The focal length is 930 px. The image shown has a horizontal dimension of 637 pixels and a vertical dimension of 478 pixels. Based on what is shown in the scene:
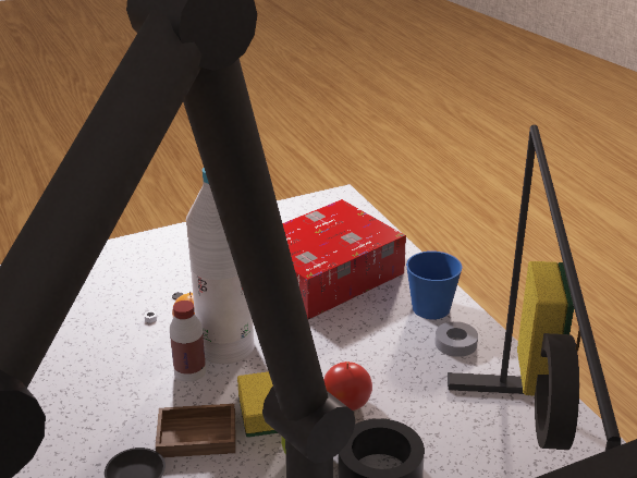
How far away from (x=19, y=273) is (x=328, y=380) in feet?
2.451

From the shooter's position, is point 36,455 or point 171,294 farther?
point 171,294

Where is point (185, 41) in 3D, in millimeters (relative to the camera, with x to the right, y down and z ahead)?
(-100, -149, 703)

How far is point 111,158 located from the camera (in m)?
0.655

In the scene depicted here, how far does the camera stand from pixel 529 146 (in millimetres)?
1168

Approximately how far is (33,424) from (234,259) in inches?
12.95

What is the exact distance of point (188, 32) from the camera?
701 millimetres

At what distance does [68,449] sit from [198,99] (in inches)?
27.19

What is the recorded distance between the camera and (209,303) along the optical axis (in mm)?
1368

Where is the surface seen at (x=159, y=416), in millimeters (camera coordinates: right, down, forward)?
(-221, 247, 1293)

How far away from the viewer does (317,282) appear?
149.7cm

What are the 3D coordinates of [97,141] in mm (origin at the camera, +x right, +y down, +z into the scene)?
(-156, -69, 657)

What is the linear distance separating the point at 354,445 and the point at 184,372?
0.990 feet

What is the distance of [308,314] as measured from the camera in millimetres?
1514

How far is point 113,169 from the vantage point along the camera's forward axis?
2.148 ft

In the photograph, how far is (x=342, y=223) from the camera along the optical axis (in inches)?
64.16

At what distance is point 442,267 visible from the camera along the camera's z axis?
1.542 m

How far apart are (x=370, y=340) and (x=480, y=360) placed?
17.4 centimetres

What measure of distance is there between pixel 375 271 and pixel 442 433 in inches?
14.53
